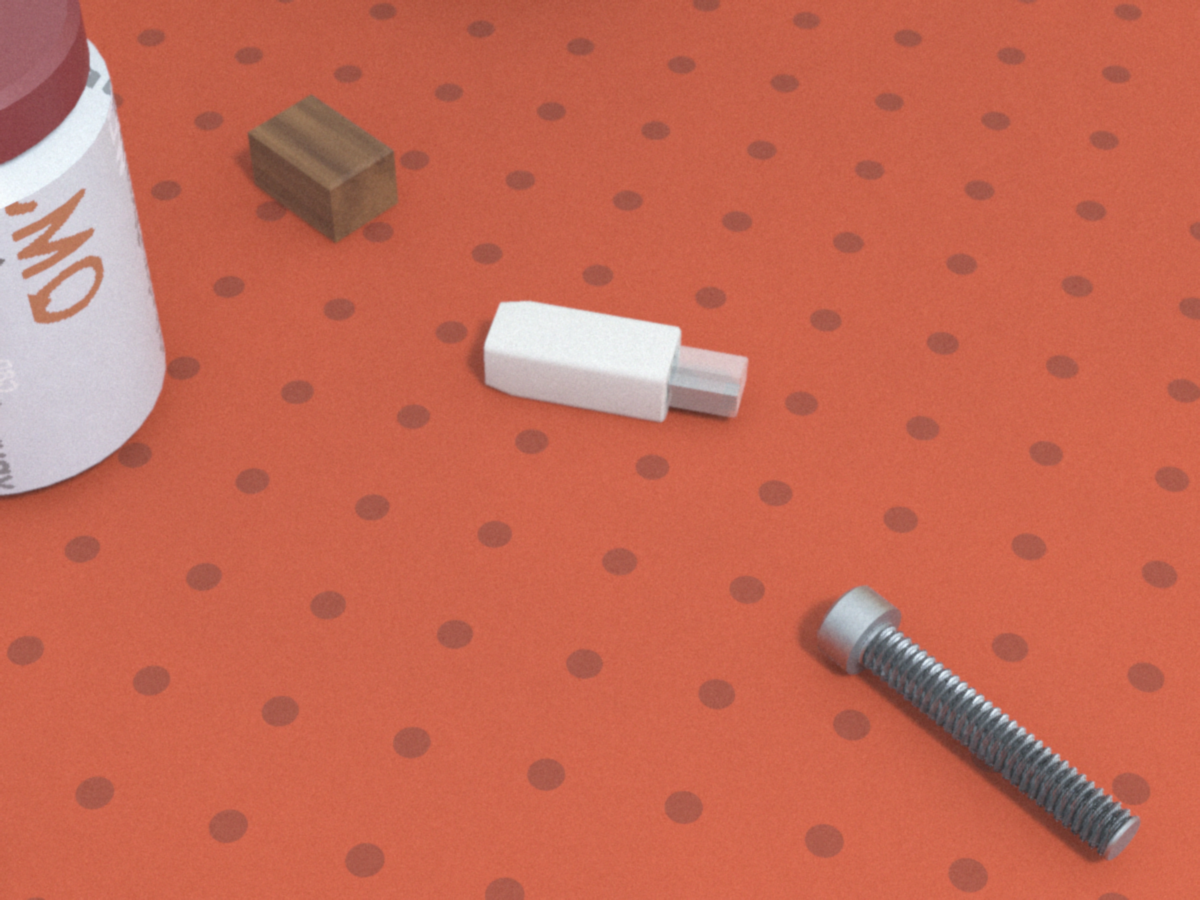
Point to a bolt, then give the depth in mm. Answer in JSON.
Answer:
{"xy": [970, 718], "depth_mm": 398}

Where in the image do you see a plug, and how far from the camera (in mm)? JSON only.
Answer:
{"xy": [607, 363], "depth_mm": 453}

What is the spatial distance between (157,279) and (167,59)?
7.9 centimetres

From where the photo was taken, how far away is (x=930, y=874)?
1.278 feet

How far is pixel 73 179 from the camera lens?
0.40 m

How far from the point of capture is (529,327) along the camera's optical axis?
460 mm

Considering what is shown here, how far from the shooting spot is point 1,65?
38.3 cm

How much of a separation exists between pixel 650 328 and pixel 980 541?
0.08 m

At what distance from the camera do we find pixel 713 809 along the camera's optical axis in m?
0.40

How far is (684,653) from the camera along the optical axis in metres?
0.42

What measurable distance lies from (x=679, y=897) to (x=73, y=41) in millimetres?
188

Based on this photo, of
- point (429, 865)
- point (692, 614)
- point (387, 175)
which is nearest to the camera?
point (429, 865)

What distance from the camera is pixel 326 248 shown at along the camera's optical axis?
0.50 m

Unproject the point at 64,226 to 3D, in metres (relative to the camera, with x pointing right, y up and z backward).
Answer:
(-0.099, 0.041, -0.401)

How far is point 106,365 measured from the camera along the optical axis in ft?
1.42

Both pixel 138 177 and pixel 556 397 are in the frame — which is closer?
pixel 556 397

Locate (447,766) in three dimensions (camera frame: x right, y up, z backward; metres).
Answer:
(-0.028, -0.059, -0.404)

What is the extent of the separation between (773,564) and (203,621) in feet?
0.37

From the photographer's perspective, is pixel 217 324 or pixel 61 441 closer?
pixel 61 441
